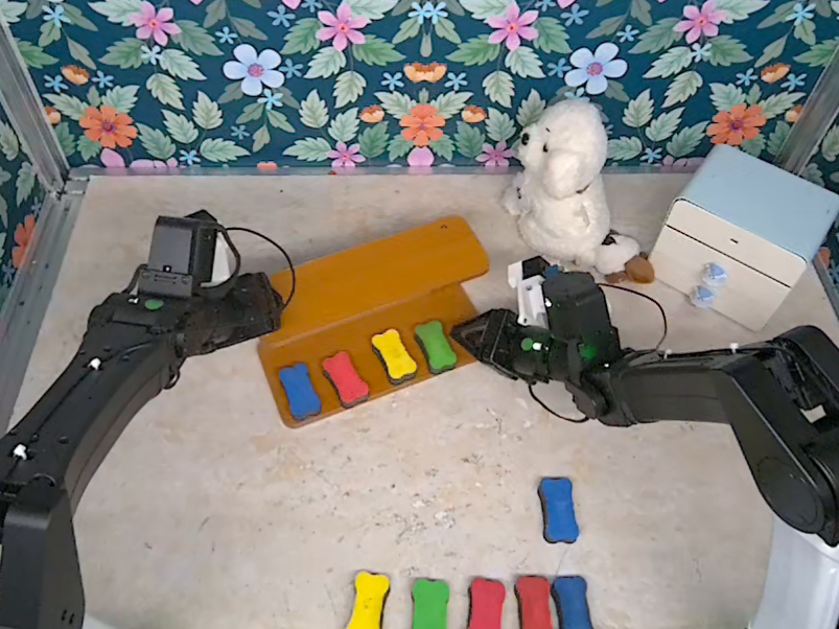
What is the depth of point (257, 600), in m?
0.832
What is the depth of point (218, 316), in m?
0.753
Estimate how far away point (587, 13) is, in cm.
105.3
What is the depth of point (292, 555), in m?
0.860
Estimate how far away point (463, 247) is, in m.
0.961
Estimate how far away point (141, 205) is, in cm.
119.6
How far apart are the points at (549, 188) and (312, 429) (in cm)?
43.1
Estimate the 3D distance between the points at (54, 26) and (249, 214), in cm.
37.9
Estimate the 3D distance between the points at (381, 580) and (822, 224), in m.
0.687
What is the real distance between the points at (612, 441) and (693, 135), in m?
0.541
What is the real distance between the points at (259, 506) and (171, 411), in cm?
16.9
